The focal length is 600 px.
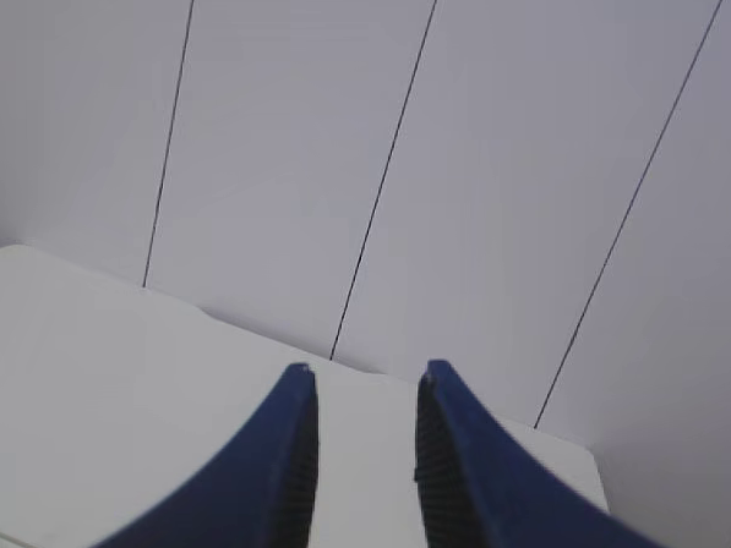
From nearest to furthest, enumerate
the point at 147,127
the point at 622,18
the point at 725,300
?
the point at 622,18
the point at 725,300
the point at 147,127

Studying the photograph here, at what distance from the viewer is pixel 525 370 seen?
3.505 feet

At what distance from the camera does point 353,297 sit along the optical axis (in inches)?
43.69

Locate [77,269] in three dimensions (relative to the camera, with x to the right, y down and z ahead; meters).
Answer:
(-0.597, -0.010, 1.262)

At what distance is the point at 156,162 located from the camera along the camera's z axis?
1.128 metres

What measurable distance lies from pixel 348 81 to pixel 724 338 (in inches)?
28.67

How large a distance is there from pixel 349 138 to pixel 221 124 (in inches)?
9.46

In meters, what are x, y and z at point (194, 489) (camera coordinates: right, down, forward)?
(-0.022, 0.027, 0.077)

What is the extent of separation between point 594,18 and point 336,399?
73.1 cm

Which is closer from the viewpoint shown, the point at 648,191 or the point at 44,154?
the point at 648,191

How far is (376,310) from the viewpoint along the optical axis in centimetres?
110.5

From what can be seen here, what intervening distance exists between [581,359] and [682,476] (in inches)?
10.59

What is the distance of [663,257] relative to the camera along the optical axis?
942 mm

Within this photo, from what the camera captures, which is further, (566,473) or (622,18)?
(566,473)

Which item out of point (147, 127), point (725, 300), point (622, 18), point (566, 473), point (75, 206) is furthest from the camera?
point (75, 206)

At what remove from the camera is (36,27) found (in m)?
1.115

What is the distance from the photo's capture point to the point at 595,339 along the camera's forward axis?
1.013m

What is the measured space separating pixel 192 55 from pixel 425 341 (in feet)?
2.145

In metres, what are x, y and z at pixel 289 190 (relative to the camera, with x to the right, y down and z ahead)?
(-0.136, -0.150, 1.072)

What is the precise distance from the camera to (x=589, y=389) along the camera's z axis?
1045 mm

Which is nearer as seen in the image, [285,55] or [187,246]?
[285,55]

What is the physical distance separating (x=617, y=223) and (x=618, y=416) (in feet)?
1.127

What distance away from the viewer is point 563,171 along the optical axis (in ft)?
3.074
